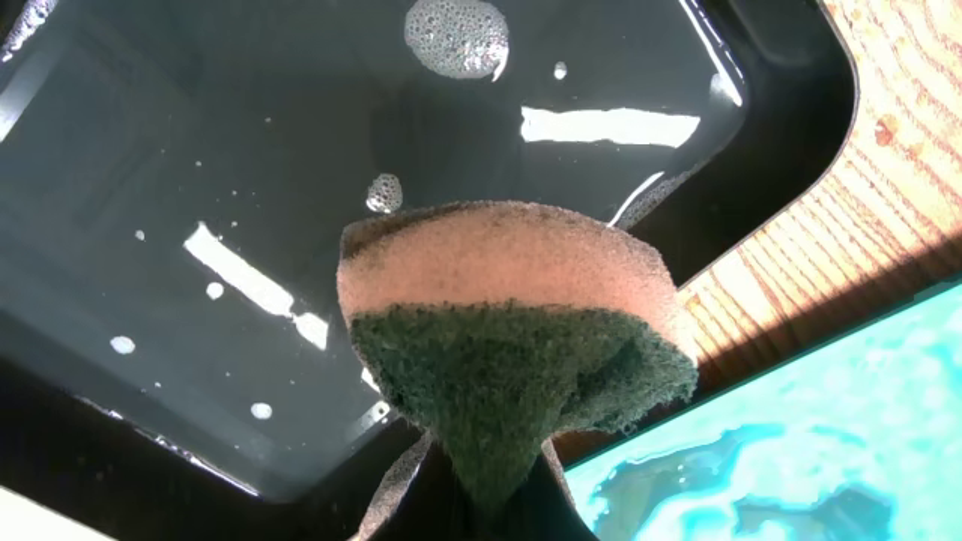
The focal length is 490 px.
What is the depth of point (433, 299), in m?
0.064
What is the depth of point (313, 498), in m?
0.215
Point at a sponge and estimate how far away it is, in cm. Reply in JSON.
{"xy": [513, 314], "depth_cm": 6.3}
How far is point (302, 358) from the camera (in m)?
0.190
